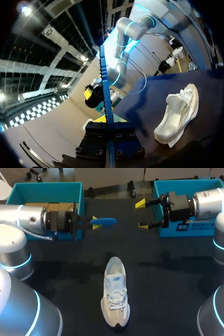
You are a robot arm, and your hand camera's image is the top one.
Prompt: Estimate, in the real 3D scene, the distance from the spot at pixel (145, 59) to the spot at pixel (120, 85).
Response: Somewhere around 2030 mm.

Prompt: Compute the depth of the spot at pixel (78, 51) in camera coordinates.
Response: Depth: 5121 mm.

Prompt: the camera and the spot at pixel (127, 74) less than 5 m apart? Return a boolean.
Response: true

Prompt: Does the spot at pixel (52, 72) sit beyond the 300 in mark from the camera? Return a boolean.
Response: false

